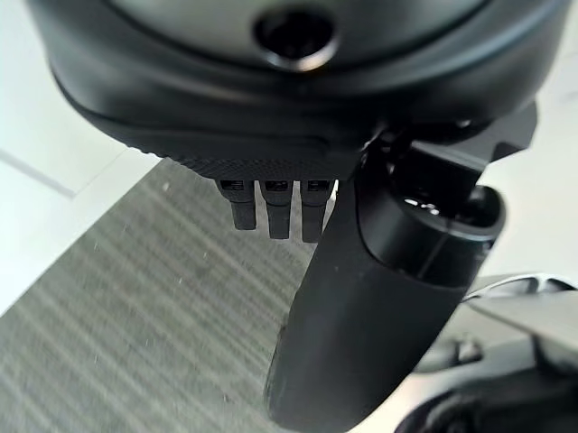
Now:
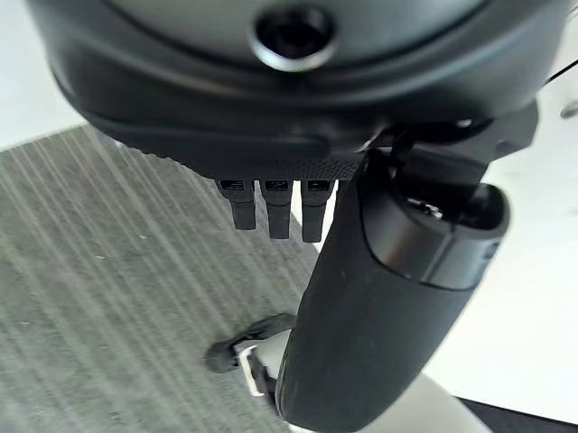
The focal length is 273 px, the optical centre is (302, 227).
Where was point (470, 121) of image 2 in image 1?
on the gripper
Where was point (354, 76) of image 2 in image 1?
on the gripper
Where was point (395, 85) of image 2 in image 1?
on the gripper
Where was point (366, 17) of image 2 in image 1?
on the gripper
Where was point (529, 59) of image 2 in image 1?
on the gripper
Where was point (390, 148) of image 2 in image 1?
on the gripper
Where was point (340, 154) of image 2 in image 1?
on the gripper
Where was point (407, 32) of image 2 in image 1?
on the gripper
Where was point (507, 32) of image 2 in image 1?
on the gripper
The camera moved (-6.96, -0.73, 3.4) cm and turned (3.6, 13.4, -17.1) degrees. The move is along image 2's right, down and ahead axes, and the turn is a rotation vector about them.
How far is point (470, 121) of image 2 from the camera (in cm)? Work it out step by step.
In image 1: it moves with the camera, so can't triangulate
Depth ~ 6.0 cm
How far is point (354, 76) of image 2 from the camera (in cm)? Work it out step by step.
In image 1: it moves with the camera, so can't triangulate
Depth ~ 5.2 cm
